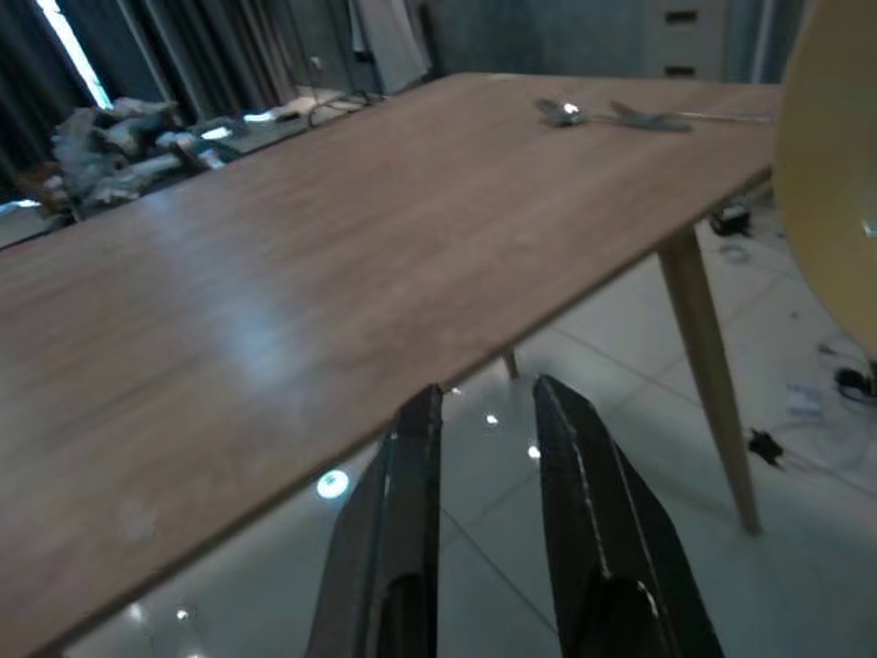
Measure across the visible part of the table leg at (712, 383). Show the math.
Actual size ≈ 4.2 cm
Endpoints: (697, 388), (732, 378)
Size in the image = √((732 − 697)² + (388 − 378)²) = 36 px
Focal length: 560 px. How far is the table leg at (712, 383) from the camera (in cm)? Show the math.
Depth = focal length × actual size ÷ size in the image = 560 × 4.2 ÷ 36 = 65.3 cm
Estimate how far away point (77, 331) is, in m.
0.454
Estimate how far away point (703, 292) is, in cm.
58.7
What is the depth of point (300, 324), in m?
0.384
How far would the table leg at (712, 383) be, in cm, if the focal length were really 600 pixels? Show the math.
Depth = focal length × actual size ÷ size in the image = 600 × 4.2 ÷ 36 = 70.0 cm
